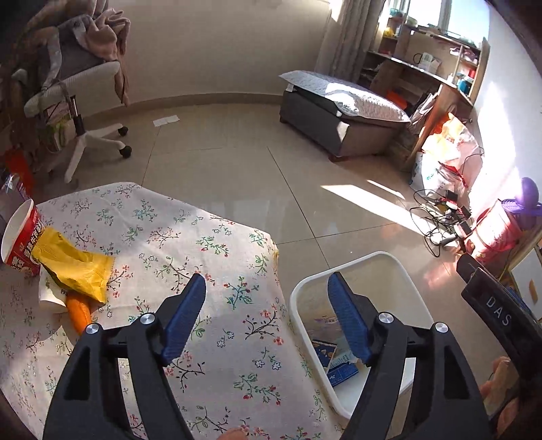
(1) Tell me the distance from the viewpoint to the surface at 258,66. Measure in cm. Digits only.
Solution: 125.6
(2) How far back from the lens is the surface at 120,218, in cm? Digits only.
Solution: 29.0
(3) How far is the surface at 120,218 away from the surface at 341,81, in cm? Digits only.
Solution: 136.4
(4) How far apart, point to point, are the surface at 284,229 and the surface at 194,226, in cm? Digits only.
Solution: 39.2
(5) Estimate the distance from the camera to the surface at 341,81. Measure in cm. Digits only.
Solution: 102.9
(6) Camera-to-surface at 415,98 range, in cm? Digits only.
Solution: 102.8
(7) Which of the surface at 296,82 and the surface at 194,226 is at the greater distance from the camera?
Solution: surface at 296,82
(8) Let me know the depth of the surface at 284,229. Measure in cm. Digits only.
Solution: 67.0
